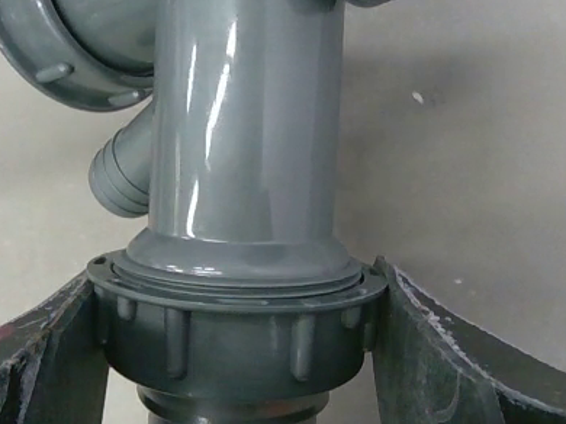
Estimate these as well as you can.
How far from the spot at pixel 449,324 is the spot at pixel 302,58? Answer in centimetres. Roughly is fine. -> roughly 6 cm
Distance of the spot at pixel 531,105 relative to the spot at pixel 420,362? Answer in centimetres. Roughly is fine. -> The distance is about 12 cm.
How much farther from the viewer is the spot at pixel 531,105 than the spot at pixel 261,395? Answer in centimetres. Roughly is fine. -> Looks like 8 cm.
